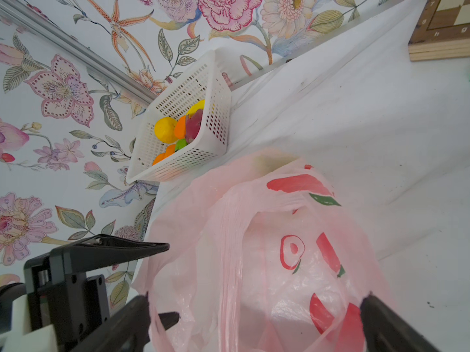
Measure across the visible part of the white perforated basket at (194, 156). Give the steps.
True size ~ 35.4 cm
Opposite edges: (129, 182), (229, 89)
Size in the image = sqrt((229 - 129)**2 + (182 - 89)**2) = 137 px
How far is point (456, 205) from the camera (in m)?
0.234
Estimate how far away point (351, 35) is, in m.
0.399
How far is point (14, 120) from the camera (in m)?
0.529
